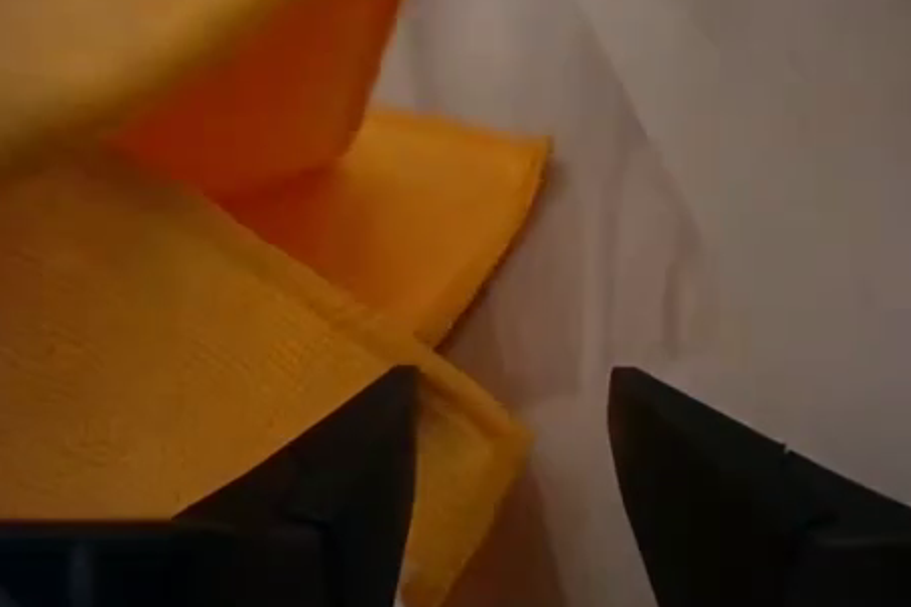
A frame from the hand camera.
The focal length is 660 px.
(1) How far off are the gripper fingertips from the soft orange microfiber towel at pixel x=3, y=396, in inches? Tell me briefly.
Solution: About 3.5 in.
